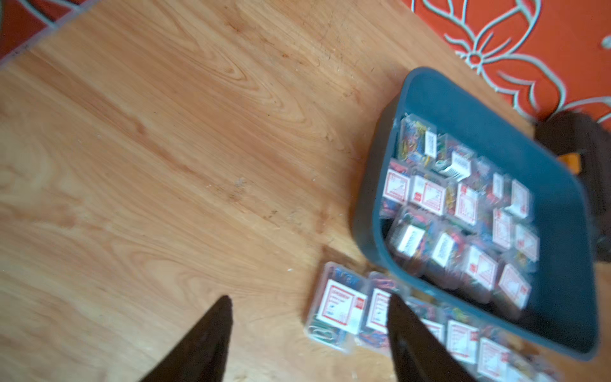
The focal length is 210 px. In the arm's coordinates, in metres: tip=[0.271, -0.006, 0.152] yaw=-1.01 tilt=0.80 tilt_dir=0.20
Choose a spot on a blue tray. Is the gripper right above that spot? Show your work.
Blue tray: at (558, 322)
Spot straight below the gripper: (263, 273)
Offset right in the picture ~ 0.419 m
Offset up in the picture ~ -0.074 m
Picture right, in the arm's axes = (cos(yaw), sin(yaw)) = (cos(-1.01), sin(-1.01)) = (0.532, -0.847)
Picture up, in the arm's axes = (-sin(yaw), cos(yaw)) = (0.847, 0.532)
Move = offset right * picture right + offset up * picture up = 0.419 * (0.532, -0.847) + (-0.074) * (0.847, 0.532) = (0.160, -0.394) m
Target = tip + move = (0.271, -0.006) + (0.160, -0.394) = (0.431, -0.400) m
Length of the move = sqrt(0.160**2 + (-0.394)**2) = 0.425 m
Lined up (within 0.02 m)? 0.425 >= 0.02, so no
